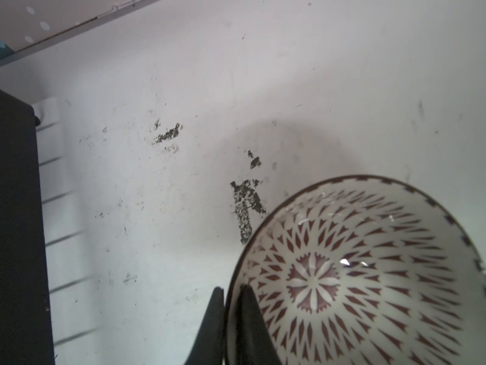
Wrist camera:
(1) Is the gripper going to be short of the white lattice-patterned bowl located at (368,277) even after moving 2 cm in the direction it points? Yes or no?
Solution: No
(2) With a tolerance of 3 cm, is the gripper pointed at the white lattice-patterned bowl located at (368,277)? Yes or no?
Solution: No
